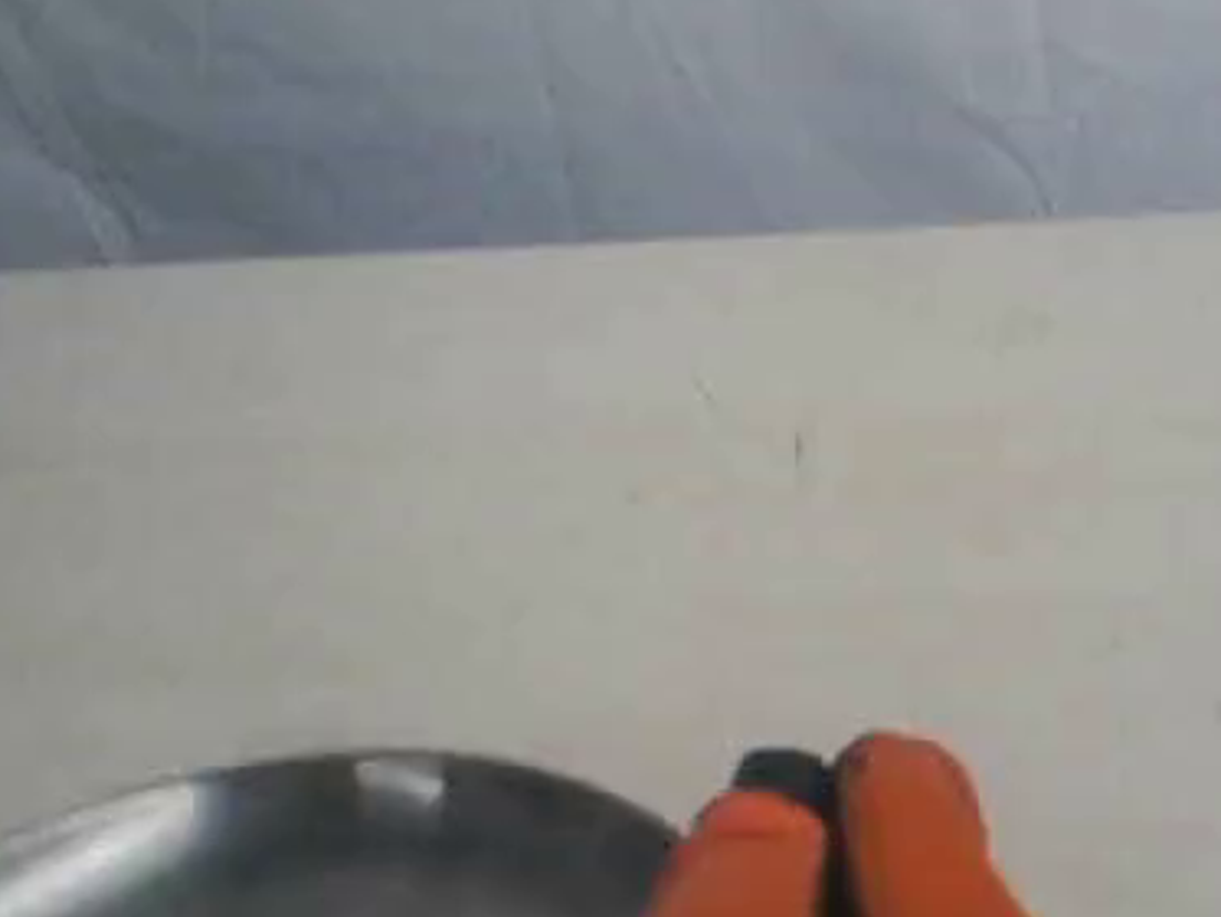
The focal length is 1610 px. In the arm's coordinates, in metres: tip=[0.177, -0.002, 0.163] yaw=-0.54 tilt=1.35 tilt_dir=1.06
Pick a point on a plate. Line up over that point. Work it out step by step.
Plate: at (505, 849)
Spot straight below the gripper: below the picture
Gap right in the picture ≈ -0.098 m
Gap up in the picture ≈ 0.189 m
Picture right, in the arm's axes = (cos(yaw), sin(yaw)) = (cos(-0.54), sin(-0.54)) = (0.858, -0.514)
Picture up, in the arm's axes = (-sin(yaw), cos(yaw)) = (0.514, 0.858)
Move = gap right × picture right + gap up × picture up = -0.098 × (0.858, -0.514) + 0.189 × (0.514, 0.858) = (0.013, 0.213) m
Target = tip + move = (0.177, -0.002) + (0.013, 0.213) = (0.190, 0.211) m
Distance to move = √(0.013² + 0.213²) = 0.213 m
Lined up before moving (within 0.02 m)? 0.213 ≥ 0.02, so no
